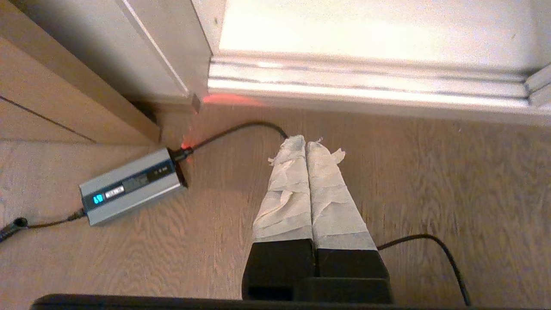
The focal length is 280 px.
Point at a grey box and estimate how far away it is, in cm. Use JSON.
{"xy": [129, 185], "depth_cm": 63.5}
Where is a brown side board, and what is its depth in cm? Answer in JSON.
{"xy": [65, 99], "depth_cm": 46.0}
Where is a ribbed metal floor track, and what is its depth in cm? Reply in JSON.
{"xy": [365, 82], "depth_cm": 66.7}
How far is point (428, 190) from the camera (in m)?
0.670
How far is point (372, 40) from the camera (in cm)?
68.6
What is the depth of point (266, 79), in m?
0.676
